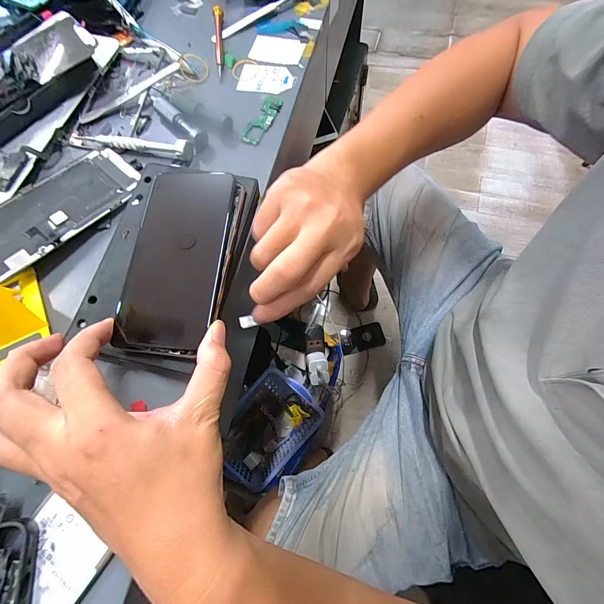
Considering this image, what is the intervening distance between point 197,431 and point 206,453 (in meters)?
0.014

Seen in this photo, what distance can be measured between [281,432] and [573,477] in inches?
23.02

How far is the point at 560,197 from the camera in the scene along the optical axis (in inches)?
41.69

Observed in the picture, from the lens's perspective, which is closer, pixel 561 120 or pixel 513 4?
pixel 561 120

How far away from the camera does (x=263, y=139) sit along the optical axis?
1.043 feet

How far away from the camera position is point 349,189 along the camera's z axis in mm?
264

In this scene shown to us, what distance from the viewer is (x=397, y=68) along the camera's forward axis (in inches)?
54.49

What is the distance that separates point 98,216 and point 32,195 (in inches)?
2.66

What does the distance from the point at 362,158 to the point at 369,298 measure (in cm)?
74.2

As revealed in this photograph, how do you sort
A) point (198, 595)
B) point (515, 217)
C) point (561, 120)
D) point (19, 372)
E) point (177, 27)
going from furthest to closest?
point (515, 217) > point (177, 27) > point (561, 120) > point (19, 372) > point (198, 595)

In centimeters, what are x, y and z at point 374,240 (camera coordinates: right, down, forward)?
(13.1, -11.2, 56.7)

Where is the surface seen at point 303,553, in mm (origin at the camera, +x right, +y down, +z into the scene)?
(2, 294, 366)

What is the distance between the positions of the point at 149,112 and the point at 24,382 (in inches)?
11.34

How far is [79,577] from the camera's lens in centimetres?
19.8

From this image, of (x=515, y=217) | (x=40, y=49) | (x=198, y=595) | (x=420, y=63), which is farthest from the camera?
(x=420, y=63)

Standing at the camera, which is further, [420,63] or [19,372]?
[420,63]

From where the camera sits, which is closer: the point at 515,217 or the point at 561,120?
the point at 561,120

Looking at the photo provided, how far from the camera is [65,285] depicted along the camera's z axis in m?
0.276

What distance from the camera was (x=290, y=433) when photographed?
0.699m

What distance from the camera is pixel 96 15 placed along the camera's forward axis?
376 millimetres

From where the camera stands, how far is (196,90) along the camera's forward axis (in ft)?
1.115

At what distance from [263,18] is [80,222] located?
31.4cm

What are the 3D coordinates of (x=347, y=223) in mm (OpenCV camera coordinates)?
(34, -58, 230)
